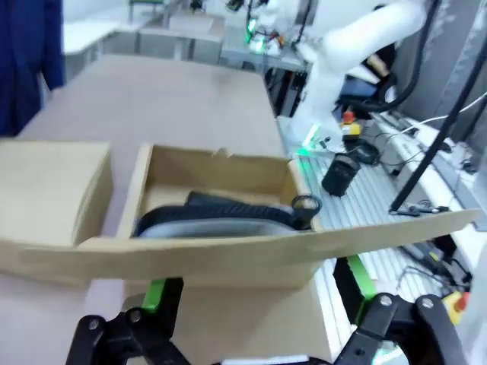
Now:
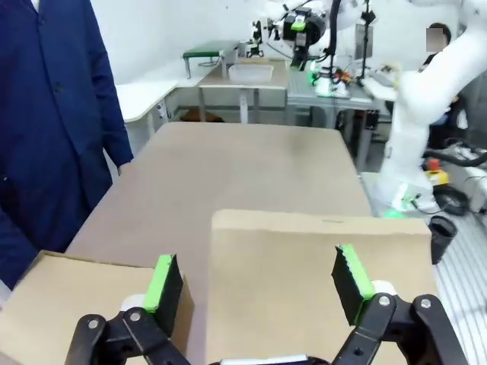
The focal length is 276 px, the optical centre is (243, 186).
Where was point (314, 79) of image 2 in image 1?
[250, 37]
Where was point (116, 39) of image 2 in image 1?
out of view
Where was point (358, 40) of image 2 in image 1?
[300, 7]
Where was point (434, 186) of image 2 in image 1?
[345, 135]
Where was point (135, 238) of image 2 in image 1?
[70, 138]
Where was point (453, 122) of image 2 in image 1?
[380, 96]
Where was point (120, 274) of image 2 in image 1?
[59, 148]
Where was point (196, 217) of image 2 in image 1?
[125, 123]
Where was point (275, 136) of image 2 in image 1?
[202, 72]
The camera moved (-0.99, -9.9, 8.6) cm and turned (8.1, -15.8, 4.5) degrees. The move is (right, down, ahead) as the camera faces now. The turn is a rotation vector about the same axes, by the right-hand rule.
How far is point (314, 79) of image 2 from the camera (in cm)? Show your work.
Same point in image 1: (250, 37)
Lens distortion: too large to triangulate
Estimated depth ≈ 188.6 cm
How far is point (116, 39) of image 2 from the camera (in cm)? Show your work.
Same point in image 1: out of view, so can't triangulate
Estimated depth ≈ 221.2 cm
